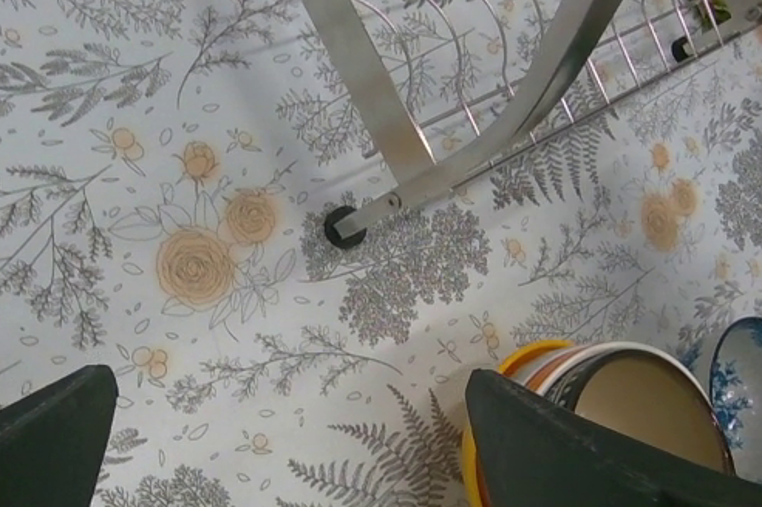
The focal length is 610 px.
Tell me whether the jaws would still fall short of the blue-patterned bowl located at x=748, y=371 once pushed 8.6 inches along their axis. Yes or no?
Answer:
No
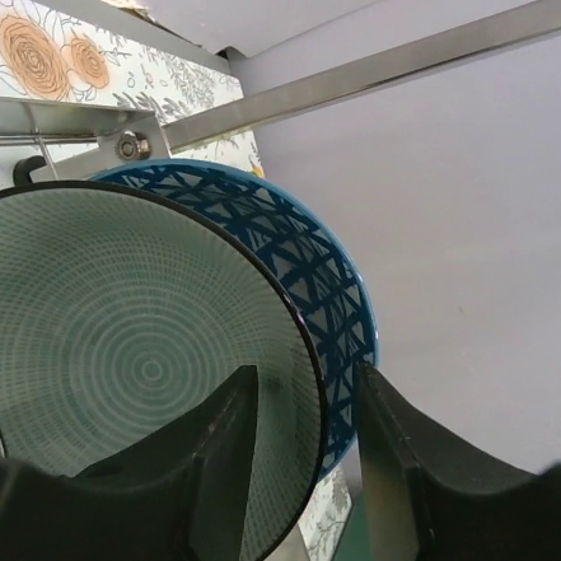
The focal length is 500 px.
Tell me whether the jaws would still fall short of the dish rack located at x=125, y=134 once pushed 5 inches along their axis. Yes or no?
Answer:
No
